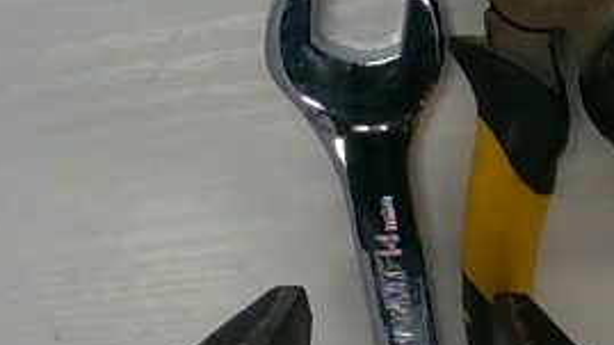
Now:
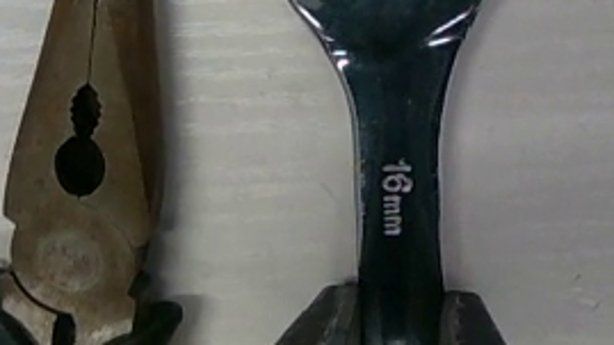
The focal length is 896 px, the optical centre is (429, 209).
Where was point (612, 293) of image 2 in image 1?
out of view
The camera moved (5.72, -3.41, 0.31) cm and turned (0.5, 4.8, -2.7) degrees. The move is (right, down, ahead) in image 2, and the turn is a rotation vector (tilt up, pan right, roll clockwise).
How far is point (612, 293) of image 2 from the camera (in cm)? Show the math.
Match in image 1: out of view, so can't triangulate
Depth by eye ≈ 14.9 cm
